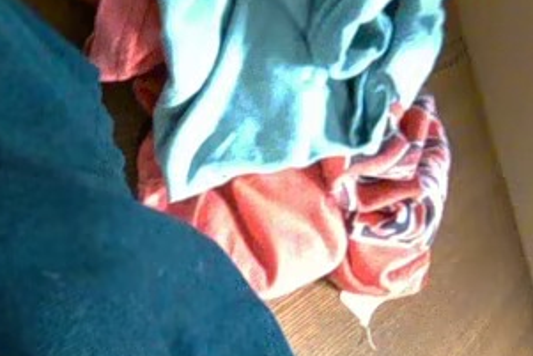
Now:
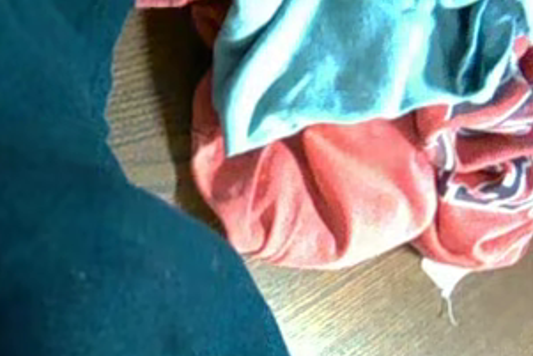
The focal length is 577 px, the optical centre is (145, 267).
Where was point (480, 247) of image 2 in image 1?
[386, 276]
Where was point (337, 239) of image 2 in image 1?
[267, 273]
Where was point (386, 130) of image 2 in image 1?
[299, 178]
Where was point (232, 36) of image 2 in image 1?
[169, 103]
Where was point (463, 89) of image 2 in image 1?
[355, 143]
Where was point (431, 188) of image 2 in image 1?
[340, 227]
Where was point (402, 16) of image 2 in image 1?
[303, 86]
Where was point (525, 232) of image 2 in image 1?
[421, 264]
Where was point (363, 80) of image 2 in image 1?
[277, 137]
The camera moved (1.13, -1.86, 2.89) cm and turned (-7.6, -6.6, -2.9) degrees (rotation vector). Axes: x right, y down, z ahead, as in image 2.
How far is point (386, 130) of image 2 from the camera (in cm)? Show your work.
In image 1: (299, 178)
Lens distortion: small
With the camera's turn undone = (299, 178) rotated by (7.6, 6.6, 2.9) degrees = (385, 103)
Parallax in y = 103 - 130 = -27 px
Pixels from centre = 103 - 267 = -164 px
Depth = (focal length × move down - pixels from centre × move ahead) / parallax = (577 × (-1.86) - (-164) × 2.89) / (-27) = (-1073.22 - (-473.96)) / (-27) = -599.26 / (-27) = 22.2 cm
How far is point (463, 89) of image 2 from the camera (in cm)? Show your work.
In image 1: (355, 143)
Lens distortion: small
With the camera's turn undone = (355, 143) rotated by (7.6, 6.6, 2.9) degrees = (453, 65)
Parallax in y = 65 - 89 = -24 px
Pixels from centre = 65 - 267 = -202 px
Depth = (focal length × move down - pixels from centre × move ahead) / parallax = (577 × (-1.86) - (-202) × 2.89) / (-24) = (-1073.22 - (-583.78)) / (-24) = -489.44 / (-24) = 20.4 cm
